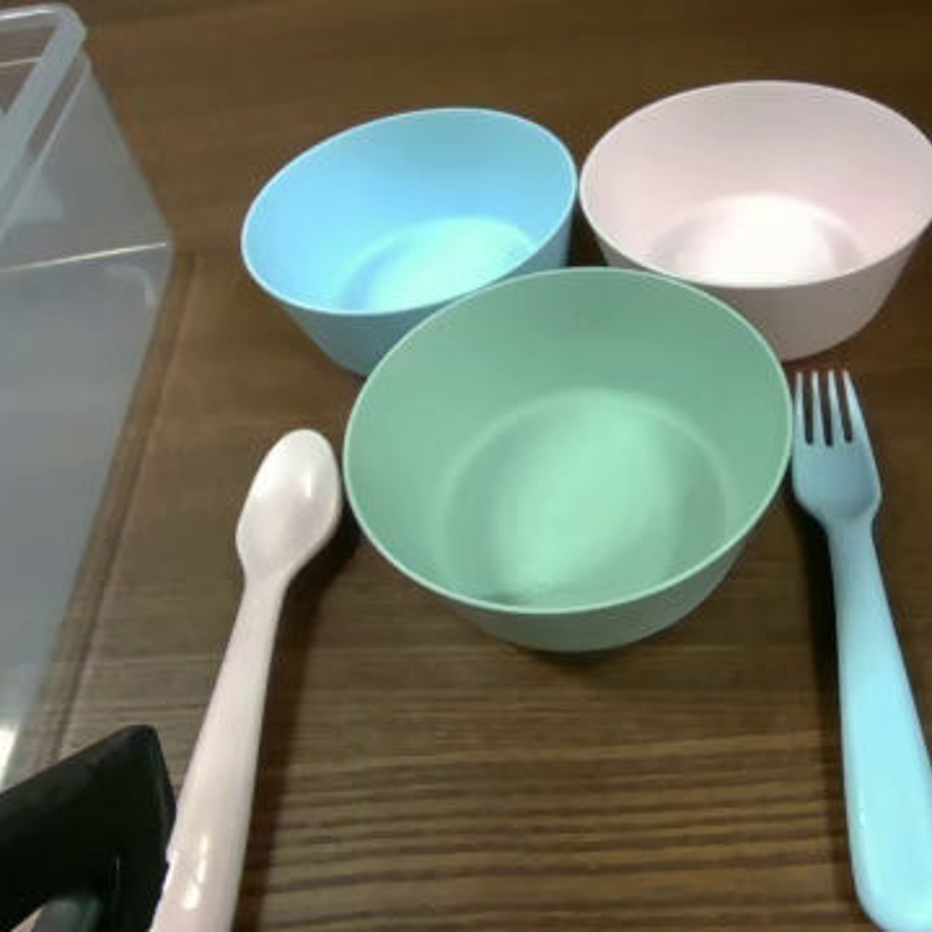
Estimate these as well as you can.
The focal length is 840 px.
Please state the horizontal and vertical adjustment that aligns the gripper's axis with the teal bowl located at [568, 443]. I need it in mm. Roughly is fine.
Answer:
9 mm to the left, 39 mm down
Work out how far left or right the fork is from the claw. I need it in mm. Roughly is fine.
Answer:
69 mm to the right
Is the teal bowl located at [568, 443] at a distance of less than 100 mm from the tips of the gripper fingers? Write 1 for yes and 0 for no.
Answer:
0
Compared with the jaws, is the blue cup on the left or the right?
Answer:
left
